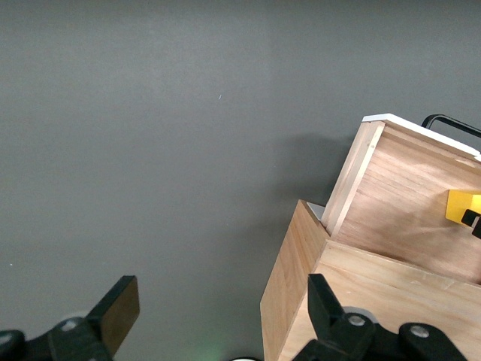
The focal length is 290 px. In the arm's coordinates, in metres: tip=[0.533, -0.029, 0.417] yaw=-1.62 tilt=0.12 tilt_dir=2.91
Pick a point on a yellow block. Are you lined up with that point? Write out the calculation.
Yellow block: at (461, 201)
Spot straight below the gripper: (242, 171)
Error right in the picture ~ 0.336 m
Error up in the picture ~ -0.027 m
Picture right, in the arm's axes = (cos(yaw), sin(yaw)) = (cos(-1.62), sin(-1.62)) = (-0.049, -0.999)
Picture up, in the arm's axes = (-sin(yaw), cos(yaw)) = (0.999, -0.049)
Move = error right * picture right + error up * picture up = 0.336 * (-0.049, -0.999) + (-0.027) * (0.999, -0.049) = (-0.043, -0.334) m
Goal = tip + move = (0.533, -0.029) + (-0.043, -0.334) = (0.490, -0.363) m
Distance to move = sqrt((-0.043)**2 + (-0.334)**2) = 0.337 m
Lined up (within 0.02 m)? 0.337 >= 0.02, so no
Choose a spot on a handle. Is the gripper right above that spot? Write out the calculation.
Handle: at (441, 118)
Spot straight below the gripper: (242, 171)
Error right in the picture ~ 0.301 m
Error up in the picture ~ 0.097 m
Picture right, in the arm's axes = (cos(yaw), sin(yaw)) = (cos(-1.62), sin(-1.62)) = (-0.049, -0.999)
Picture up, in the arm's axes = (-sin(yaw), cos(yaw)) = (0.999, -0.049)
Move = error right * picture right + error up * picture up = 0.301 * (-0.049, -0.999) + 0.097 * (0.999, -0.049) = (0.082, -0.305) m
Goal = tip + move = (0.533, -0.029) + (0.082, -0.305) = (0.615, -0.334) m
Distance to move = sqrt(0.082**2 + (-0.305)**2) = 0.316 m
Lined up (within 0.02 m)? 0.316 >= 0.02, so no
